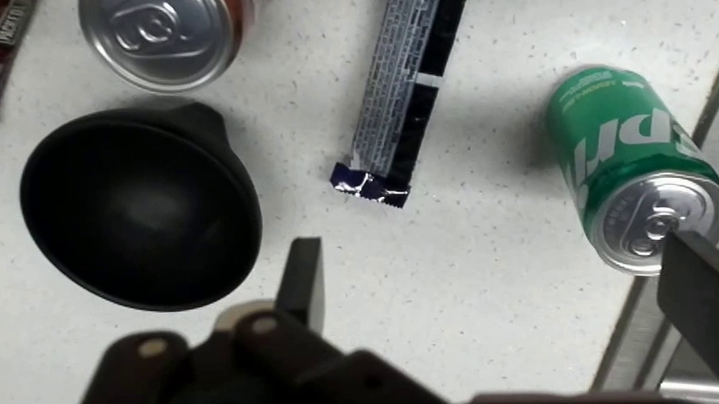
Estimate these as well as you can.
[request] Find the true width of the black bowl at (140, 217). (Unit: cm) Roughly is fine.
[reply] 12 centimeters wide.
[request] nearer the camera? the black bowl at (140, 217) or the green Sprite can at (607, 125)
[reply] The green Sprite can.
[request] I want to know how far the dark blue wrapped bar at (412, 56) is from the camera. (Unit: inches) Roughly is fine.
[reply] 12 inches or so.
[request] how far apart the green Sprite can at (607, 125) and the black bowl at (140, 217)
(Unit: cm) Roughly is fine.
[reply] About 25 centimeters.
